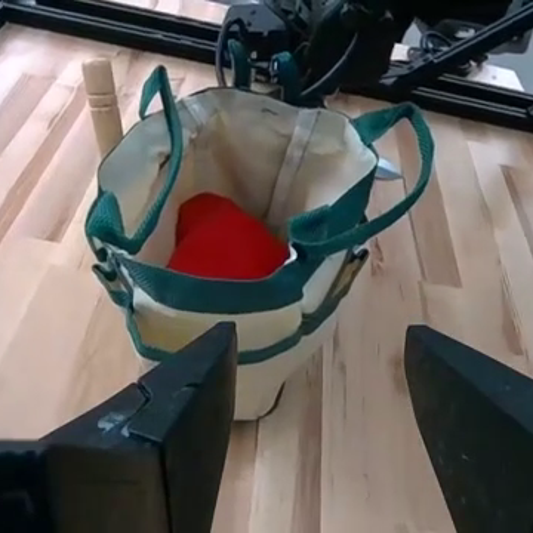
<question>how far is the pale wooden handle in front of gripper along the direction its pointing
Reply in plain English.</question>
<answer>About 8.0 inches.</answer>
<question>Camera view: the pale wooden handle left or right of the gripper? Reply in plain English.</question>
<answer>Confirmed: left.</answer>
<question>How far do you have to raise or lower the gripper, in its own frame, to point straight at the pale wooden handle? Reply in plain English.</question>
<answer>2.8 inches up in the wrist view.</answer>
